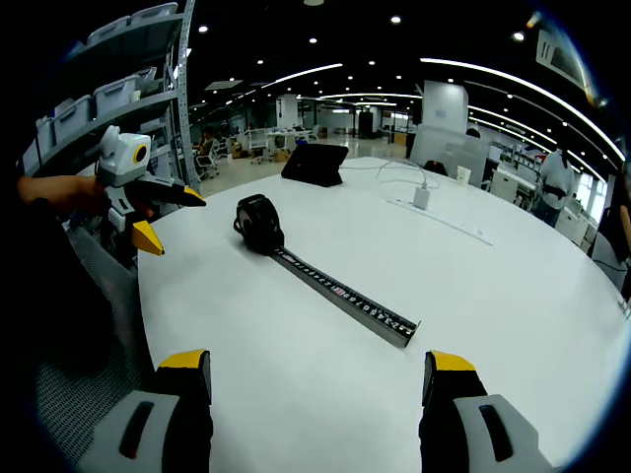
<question>Which lies at the greater depth: the spot at (310,123) or the spot at (209,308)? Format: JSON</question>
<answer>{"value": "spot at (310,123)"}</answer>
<question>How far off is the spot at (437,235) from whoever took this picture? [cm] Format: JSON</question>
<answer>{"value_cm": 37.6}</answer>
<question>Can you tell how far the spot at (207,172) is from the camera? [cm] Format: JSON</question>
<answer>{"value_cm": 387.5}</answer>
